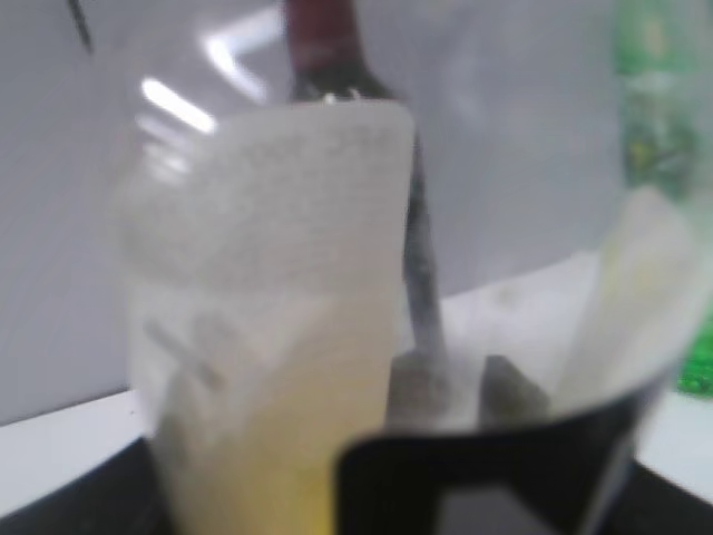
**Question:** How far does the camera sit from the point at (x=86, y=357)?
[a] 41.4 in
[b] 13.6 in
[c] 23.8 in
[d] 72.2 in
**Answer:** b

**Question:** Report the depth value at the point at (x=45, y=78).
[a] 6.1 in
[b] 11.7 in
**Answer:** b

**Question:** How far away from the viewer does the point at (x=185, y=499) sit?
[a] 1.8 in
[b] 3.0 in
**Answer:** b

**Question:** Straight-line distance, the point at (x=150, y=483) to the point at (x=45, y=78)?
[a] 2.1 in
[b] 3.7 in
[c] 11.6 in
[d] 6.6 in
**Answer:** c

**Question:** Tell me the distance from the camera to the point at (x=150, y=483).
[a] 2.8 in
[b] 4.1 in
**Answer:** a

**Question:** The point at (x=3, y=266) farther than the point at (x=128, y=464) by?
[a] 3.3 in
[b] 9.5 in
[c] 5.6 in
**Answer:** b

